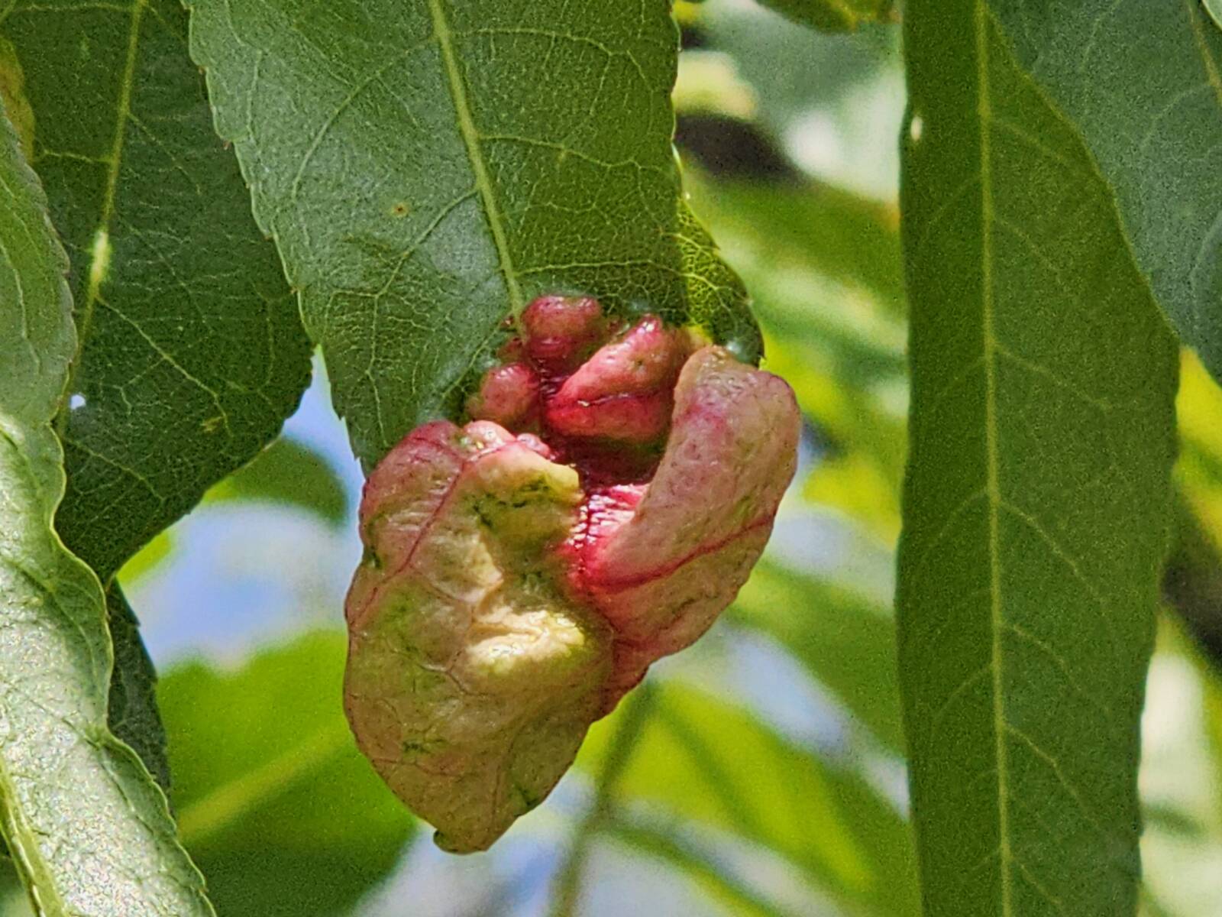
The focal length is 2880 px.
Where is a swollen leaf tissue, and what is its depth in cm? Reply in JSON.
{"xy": [551, 555], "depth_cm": 21.8}
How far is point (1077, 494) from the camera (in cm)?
26.0
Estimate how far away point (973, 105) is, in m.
0.259
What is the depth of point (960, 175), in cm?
25.9
